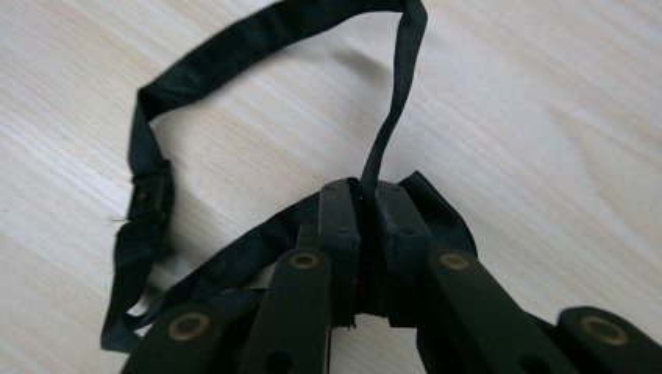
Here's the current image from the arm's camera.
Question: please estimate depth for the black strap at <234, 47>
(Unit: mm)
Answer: 122 mm.

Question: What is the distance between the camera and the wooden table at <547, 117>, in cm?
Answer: 12.7 cm.

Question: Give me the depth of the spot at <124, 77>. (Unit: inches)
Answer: 4.8 in.

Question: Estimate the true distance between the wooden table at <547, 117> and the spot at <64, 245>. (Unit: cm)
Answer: 18.4 cm.

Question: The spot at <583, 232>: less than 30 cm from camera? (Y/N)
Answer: Y.

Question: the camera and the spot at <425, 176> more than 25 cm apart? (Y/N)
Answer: N.

